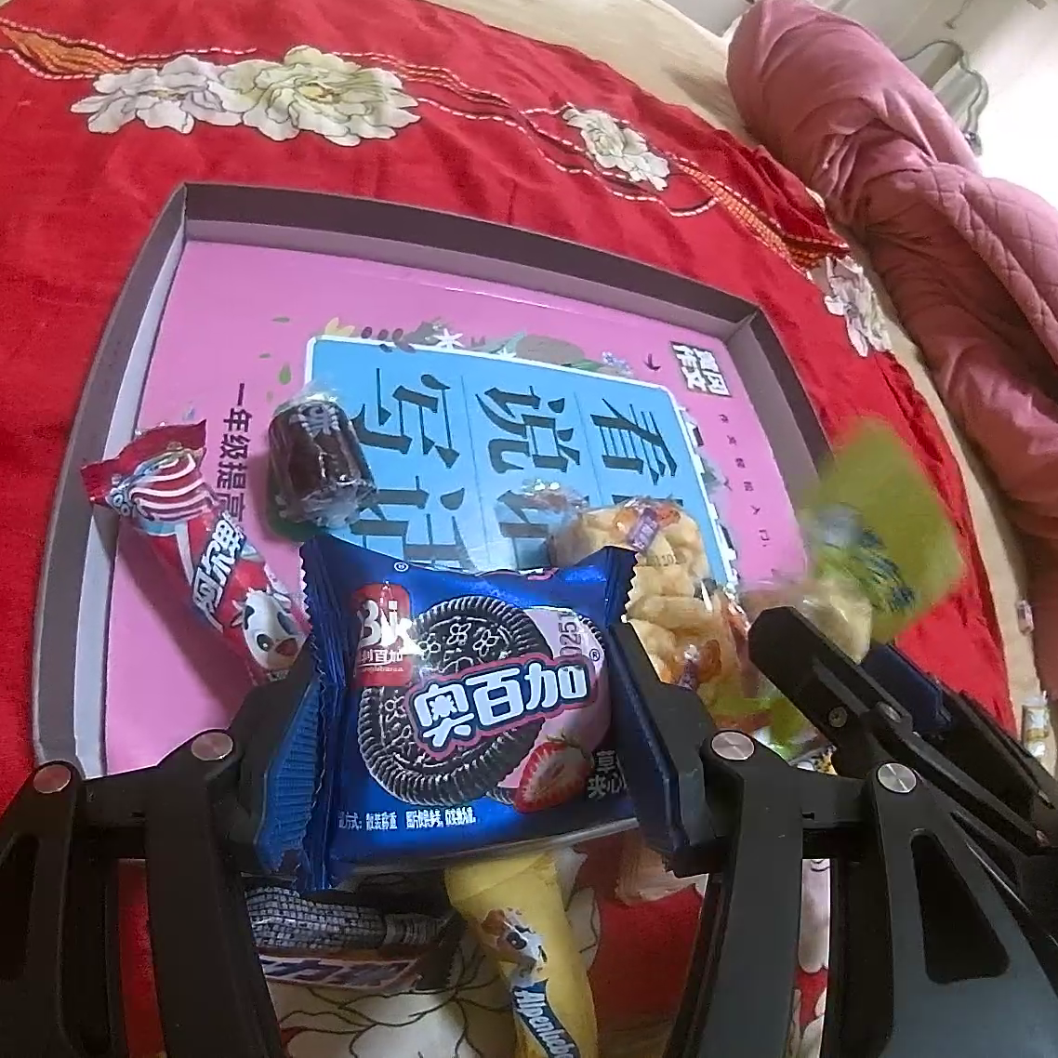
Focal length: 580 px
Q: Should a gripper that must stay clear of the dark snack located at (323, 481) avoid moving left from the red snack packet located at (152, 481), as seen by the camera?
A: no
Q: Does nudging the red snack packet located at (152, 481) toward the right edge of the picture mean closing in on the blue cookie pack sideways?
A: yes
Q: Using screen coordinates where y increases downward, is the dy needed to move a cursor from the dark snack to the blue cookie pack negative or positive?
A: positive
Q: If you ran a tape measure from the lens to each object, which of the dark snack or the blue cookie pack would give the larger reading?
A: the dark snack
